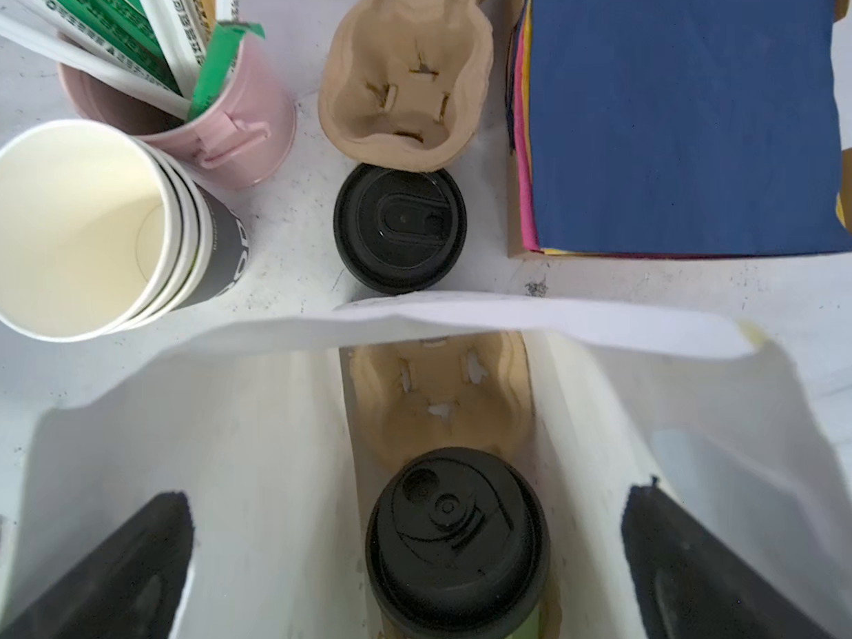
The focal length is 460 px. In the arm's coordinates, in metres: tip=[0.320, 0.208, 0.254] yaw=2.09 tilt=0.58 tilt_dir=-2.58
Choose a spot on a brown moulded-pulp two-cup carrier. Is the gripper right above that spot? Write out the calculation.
Brown moulded-pulp two-cup carrier: pixel (408, 64)
Spot straight below the gripper: (414, 370)
Gap right in the image ≈ -0.004 m
Gap up in the image ≈ 0.199 m
Image right, in the arm's axes = (cos(yaw), sin(yaw)) = (cos(2.09), sin(2.09)) = (-0.496, 0.868)
Image up, in the arm's axes = (-sin(yaw), cos(yaw)) = (-0.868, -0.496)
Move = gap right · image right + gap up · image up = -0.004 · (-0.496, 0.868) + 0.199 · (-0.868, -0.496) = (-0.171, -0.102) m
New position = tip + move = (0.320, 0.208) + (-0.171, -0.102) = (0.149, 0.106) m
Distance to move = √((-0.171)² + (-0.102)²) = 0.199 m
Lined up (within 0.02 m)? 0.199 ≥ 0.02, so no
